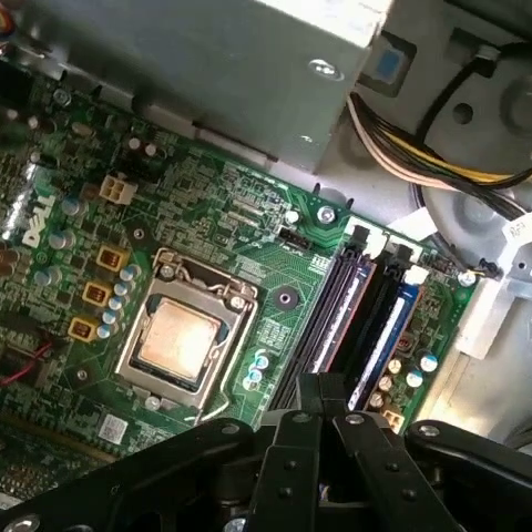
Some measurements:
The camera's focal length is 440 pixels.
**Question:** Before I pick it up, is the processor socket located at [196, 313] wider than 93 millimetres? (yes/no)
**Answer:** no

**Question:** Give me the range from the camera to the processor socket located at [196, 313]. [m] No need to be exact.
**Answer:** about 0.20 metres

